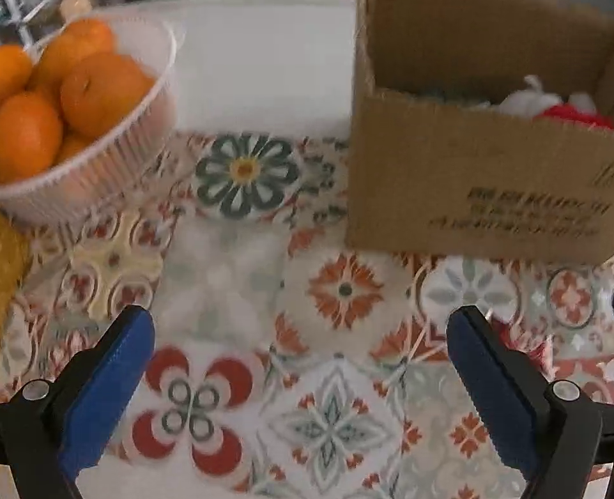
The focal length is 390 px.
- Need to know if the surface at (386,205) is further from the camera than the surface at (58,314).
1: Yes 2: No
- 2
- Need to know if the surface at (493,349) is further from the camera than the surface at (419,396).
1: No 2: Yes
- 1
- How far away from the viewer does the surface at (455,95) sit?
1: 29.9 centimetres 2: 54.5 centimetres
- 1
- What is the depth value of the surface at (434,278)?
1: 47.4 centimetres 2: 28.1 centimetres
- 2
- Distance of the surface at (360,253) from the lens?
1: 14.1 centimetres 2: 29.5 centimetres 3: 3.2 centimetres 4: 6.7 centimetres
- 2
- Distance from the surface at (386,205) to the surface at (360,253)?
1: 11.0 centimetres 2: 4.3 centimetres 3: 6.9 centimetres 4: 17.6 centimetres
- 3
- What's the as-the-crow-flies distance from the surface at (58,314) to the surface at (434,278)?
1: 30.1 centimetres 2: 19.7 centimetres
- 1
